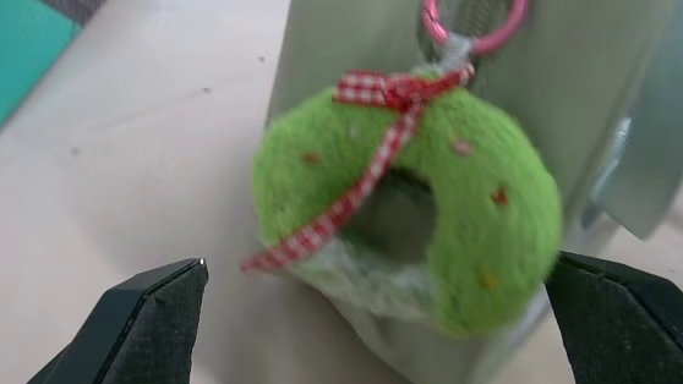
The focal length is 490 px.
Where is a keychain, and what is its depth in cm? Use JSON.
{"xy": [418, 122], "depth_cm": 9.9}
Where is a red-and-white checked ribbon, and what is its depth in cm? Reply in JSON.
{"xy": [403, 92], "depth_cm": 9.9}
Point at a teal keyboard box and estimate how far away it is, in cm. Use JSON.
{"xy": [15, 6], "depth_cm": 26.6}
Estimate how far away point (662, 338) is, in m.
0.07
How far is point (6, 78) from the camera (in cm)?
26.1
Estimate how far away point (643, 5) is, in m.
0.09
